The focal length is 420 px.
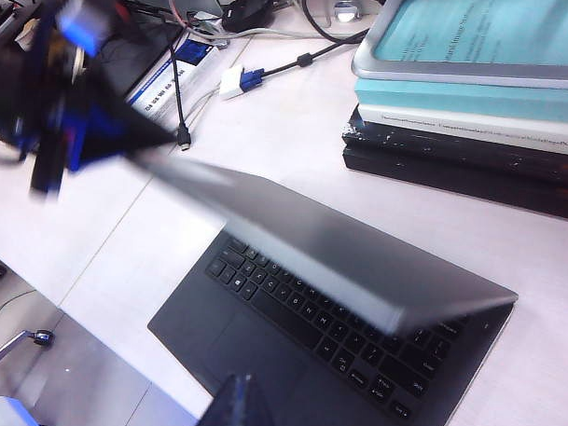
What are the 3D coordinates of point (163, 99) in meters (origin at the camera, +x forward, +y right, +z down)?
(0.751, -0.212, -0.200)

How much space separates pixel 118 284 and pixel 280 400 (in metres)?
0.31

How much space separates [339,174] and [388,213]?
88 mm

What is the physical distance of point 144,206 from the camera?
2.136 feet

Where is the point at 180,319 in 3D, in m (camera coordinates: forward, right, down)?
(0.486, -0.118, 0.122)

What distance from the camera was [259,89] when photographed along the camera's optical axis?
0.68 meters

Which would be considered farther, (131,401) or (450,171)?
(131,401)

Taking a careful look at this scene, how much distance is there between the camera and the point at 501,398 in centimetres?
33.2

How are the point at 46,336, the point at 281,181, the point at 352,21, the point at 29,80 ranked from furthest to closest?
1. the point at 46,336
2. the point at 352,21
3. the point at 281,181
4. the point at 29,80

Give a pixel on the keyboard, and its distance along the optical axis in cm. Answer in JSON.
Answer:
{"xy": [317, 319], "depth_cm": 41.4}

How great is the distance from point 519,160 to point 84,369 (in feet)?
5.46

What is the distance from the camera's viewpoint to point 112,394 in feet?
4.84

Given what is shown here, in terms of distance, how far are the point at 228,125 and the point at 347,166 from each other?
241mm

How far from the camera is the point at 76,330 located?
5.621 ft

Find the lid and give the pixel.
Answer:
(354, 254)

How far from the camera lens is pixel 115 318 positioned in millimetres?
554

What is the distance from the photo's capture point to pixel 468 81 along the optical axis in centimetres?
38.0

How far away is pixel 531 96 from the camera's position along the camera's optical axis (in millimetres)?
350

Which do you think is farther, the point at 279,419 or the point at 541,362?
the point at 279,419
